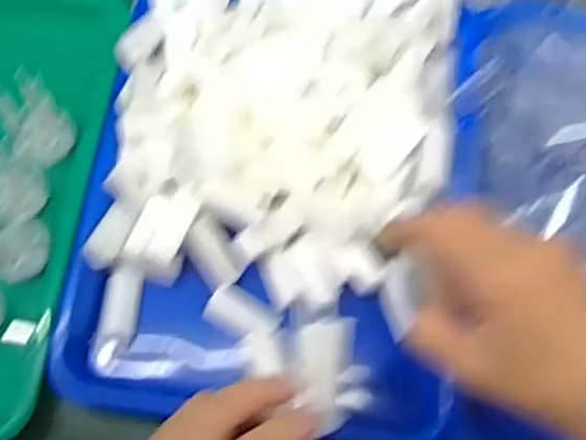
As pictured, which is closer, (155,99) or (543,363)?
(543,363)

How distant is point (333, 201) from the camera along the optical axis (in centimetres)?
44.7

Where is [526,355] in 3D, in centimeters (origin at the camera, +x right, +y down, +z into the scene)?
(10.5, 6.1, 31.2)

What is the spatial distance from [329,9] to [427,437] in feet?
0.99

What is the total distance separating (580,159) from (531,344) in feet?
0.62

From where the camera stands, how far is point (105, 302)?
1.456 ft

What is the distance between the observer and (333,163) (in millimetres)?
456

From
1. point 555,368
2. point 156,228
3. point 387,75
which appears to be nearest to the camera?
point 555,368

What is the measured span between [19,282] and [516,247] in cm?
30.7

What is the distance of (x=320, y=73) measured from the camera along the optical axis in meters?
0.48

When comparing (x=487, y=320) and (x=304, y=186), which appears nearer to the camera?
(x=487, y=320)

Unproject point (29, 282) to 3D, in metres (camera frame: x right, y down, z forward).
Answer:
(-0.174, 0.041, 0.444)

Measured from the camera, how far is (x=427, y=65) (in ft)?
1.63

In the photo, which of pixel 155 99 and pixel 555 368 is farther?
pixel 155 99

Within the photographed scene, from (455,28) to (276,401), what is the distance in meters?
0.31

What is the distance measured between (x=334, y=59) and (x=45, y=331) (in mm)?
265

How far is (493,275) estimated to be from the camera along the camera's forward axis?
1.075 ft

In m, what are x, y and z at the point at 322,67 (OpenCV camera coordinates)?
(0.020, -0.105, 0.481)

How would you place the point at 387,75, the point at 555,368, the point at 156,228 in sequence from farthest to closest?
the point at 387,75 > the point at 156,228 > the point at 555,368

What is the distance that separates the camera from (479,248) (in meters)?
0.34

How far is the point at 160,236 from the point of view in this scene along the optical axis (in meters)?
0.43

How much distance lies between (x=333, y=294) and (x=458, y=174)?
4.35 inches

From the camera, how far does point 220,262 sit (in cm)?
44.8
